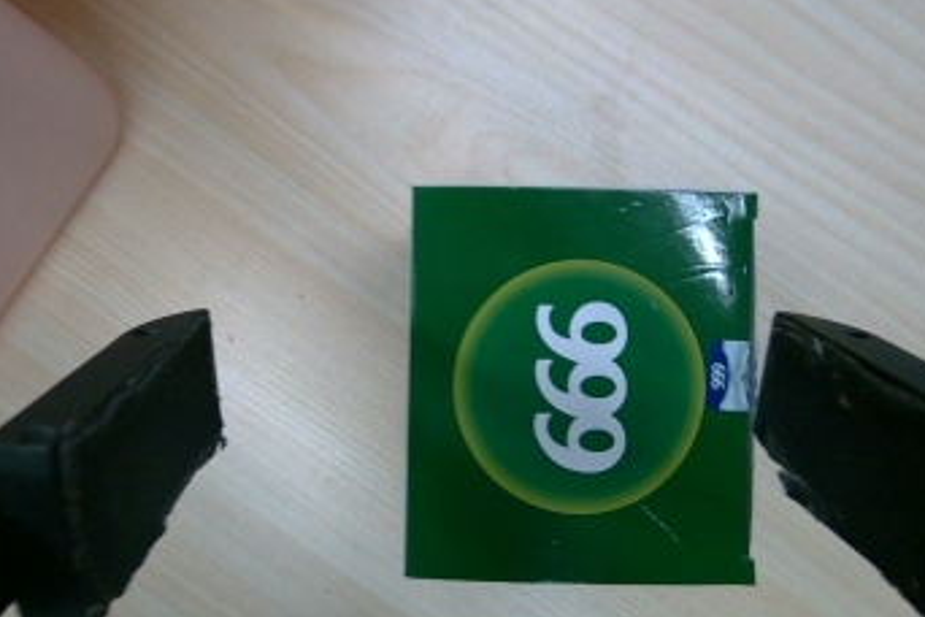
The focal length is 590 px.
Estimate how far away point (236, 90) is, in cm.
20.3
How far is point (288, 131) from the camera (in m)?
0.203
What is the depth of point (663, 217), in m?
0.128
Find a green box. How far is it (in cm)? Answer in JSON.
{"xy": [585, 285], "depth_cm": 12.7}
